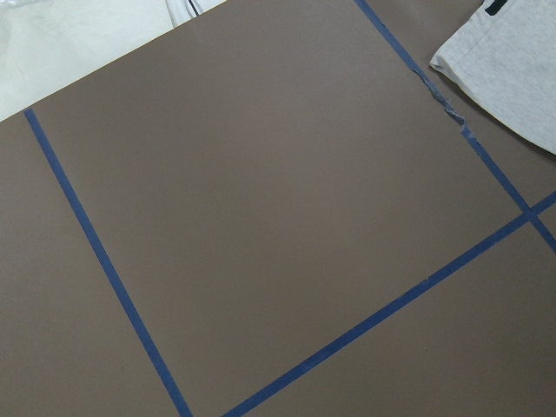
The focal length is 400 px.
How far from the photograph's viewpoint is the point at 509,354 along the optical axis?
1.292 ft

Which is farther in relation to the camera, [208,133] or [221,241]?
[208,133]

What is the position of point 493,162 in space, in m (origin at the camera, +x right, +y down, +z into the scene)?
(0.235, -0.052, 0.440)

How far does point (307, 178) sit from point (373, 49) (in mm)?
178

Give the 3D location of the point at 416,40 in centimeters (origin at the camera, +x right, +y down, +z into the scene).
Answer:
(16.3, -20.1, 47.7)

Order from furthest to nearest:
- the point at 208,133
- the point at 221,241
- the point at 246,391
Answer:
the point at 208,133, the point at 221,241, the point at 246,391

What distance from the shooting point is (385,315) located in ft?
1.33

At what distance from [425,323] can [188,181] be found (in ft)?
0.94

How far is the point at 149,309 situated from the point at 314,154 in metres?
0.24

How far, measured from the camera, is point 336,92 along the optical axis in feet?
1.52

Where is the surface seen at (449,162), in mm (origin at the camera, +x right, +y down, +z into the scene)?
(187, -52, 441)

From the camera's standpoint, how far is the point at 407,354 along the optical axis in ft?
1.30

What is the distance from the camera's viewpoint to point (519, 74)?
1.524 ft

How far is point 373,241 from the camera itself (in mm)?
422

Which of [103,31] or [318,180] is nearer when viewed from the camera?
[318,180]

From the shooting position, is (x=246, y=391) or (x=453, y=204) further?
(x=453, y=204)

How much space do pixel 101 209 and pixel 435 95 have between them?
15.46 inches

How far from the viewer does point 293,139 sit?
1.475ft

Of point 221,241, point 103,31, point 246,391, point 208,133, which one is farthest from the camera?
point 103,31

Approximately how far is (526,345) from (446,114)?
0.25 m

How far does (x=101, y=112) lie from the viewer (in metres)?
0.46

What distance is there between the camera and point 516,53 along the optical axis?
471mm

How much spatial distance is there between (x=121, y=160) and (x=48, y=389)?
0.24 m
